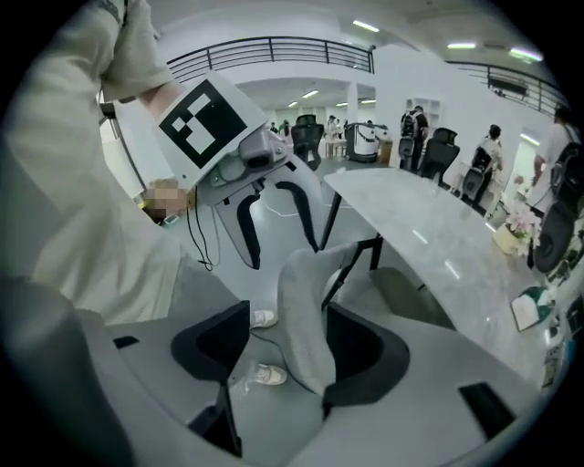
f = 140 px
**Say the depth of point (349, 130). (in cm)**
Around 309.4 centimetres.

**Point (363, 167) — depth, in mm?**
Looks like 3104 millimetres.

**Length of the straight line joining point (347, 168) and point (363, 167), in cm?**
approx 45.7 centimetres

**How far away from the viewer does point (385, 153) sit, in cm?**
Roughly 309.7 centimetres.

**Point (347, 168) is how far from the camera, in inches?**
It's roughly 124.1 inches from the lens.

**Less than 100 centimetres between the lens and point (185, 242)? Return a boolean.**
false

